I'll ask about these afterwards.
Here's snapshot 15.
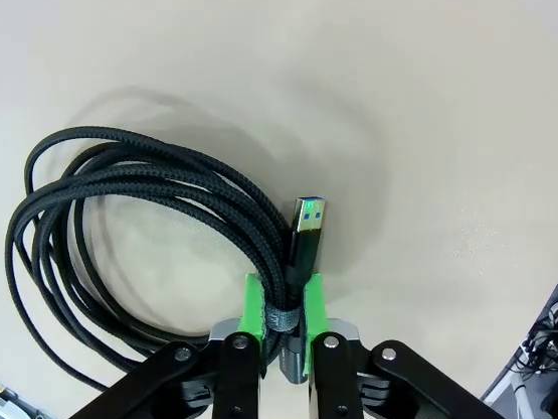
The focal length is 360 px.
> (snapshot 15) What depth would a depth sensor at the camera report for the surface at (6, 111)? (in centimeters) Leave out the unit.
14.4
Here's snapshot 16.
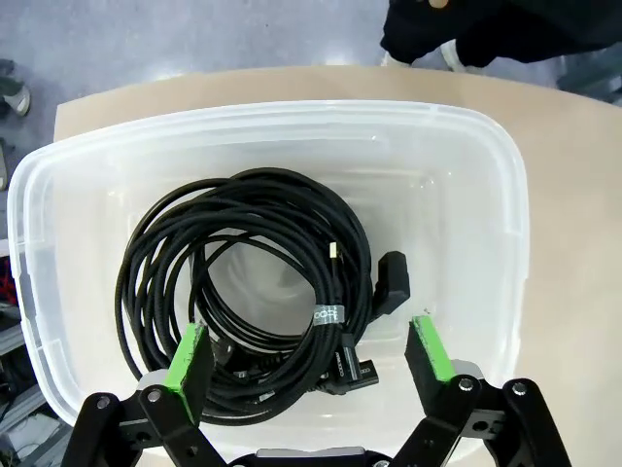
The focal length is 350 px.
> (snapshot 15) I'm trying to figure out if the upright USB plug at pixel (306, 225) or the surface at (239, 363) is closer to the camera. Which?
surface at (239, 363)
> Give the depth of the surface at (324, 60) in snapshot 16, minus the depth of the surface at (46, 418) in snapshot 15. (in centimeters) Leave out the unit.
48.7
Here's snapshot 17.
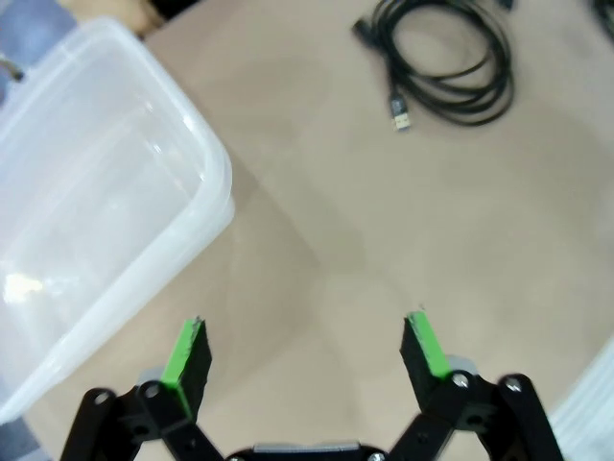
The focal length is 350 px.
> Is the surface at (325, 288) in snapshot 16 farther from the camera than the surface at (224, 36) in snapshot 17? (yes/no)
no
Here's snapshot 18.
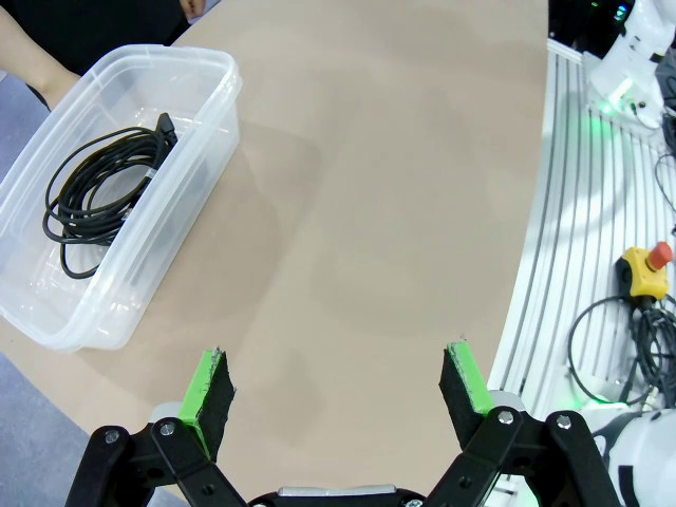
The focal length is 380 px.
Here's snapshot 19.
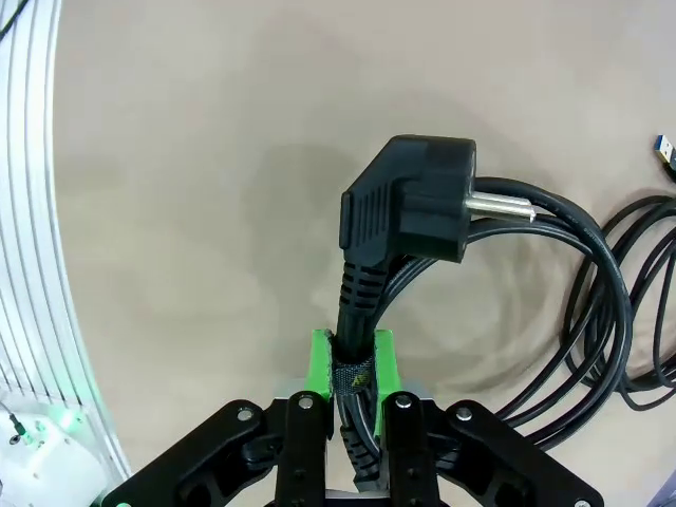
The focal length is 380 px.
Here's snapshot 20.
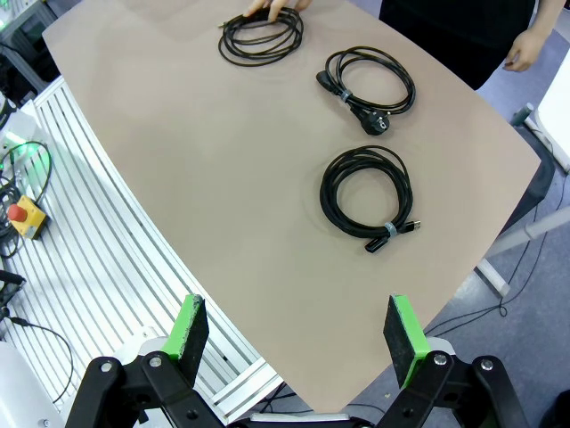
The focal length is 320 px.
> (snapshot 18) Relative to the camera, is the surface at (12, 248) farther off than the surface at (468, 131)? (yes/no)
no
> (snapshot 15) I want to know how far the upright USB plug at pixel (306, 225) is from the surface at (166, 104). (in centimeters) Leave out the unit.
7.1
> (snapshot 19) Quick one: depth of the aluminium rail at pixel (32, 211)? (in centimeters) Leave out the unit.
30.3
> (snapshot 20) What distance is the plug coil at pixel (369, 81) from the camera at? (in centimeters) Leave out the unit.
52.5
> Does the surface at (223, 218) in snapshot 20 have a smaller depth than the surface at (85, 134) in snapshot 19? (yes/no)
no
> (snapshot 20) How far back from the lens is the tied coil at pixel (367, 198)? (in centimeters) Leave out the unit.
46.4
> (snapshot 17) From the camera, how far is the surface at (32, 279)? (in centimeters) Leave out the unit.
29.8
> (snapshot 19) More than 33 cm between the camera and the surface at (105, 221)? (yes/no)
no
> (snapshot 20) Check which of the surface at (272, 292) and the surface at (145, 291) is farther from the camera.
surface at (145, 291)
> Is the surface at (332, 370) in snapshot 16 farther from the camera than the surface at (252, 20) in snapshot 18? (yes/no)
no
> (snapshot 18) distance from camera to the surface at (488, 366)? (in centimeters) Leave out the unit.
34.4
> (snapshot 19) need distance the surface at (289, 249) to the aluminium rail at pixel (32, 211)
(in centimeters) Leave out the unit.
32.9
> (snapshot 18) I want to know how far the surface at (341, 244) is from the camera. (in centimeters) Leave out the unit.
39.3
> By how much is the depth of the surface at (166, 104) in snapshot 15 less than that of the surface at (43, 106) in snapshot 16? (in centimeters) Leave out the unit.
112.5
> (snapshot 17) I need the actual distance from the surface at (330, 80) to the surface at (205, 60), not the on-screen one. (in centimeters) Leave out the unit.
13.3
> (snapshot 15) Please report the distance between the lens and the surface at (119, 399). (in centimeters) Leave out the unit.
7.9
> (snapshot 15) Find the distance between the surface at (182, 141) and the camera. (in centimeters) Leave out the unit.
13.8
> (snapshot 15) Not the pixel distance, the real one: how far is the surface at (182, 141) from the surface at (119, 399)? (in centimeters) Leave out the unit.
9.6
